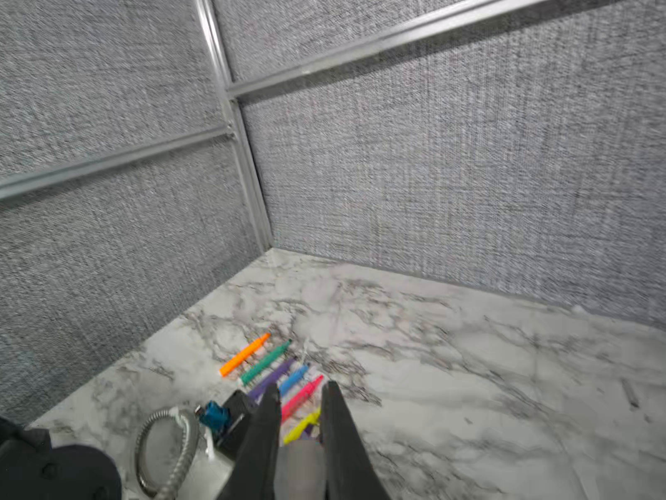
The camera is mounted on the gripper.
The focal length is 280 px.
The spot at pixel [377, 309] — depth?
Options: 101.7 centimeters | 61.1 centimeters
61.1 centimeters
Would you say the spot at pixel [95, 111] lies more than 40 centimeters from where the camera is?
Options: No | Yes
Yes
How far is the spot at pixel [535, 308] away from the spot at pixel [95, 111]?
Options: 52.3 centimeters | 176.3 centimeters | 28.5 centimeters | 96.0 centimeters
96.0 centimeters
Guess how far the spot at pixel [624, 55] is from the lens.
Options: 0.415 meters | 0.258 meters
0.415 meters
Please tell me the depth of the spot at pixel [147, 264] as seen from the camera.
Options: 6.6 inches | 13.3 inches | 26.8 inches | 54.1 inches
26.8 inches
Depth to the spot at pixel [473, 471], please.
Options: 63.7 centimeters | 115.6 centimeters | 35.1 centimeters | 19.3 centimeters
35.1 centimeters
